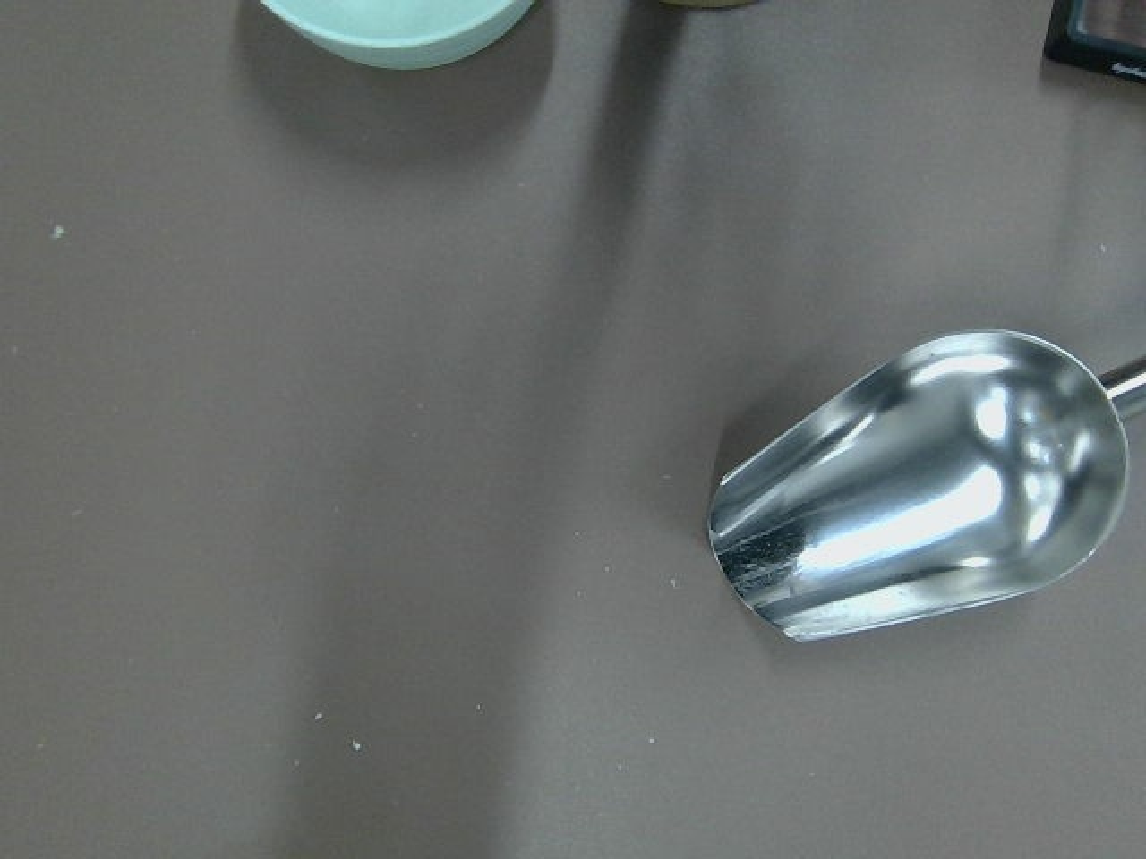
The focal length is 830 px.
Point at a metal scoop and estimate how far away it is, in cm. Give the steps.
Pixel: (923, 484)
Edges: (904, 352), (964, 609)
Apparent span = √((964 − 904)² + (609 − 352)²) = 264 px
Physical span ≈ 9.8 cm
Distance = focal length × physical span / apparent span = 830 × 9.8 / 264 = 30.8 cm
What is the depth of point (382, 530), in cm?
33.7
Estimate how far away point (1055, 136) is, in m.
0.344
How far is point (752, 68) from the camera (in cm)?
34.7
